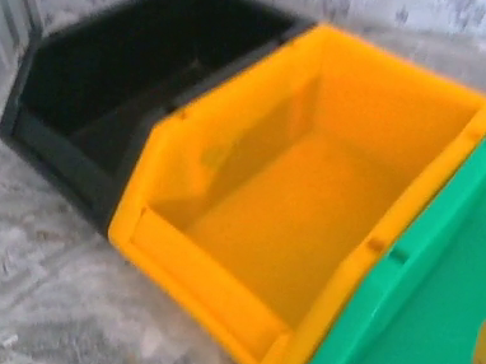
For alignment with the black bin located at (123, 70), the direction of travel is left.
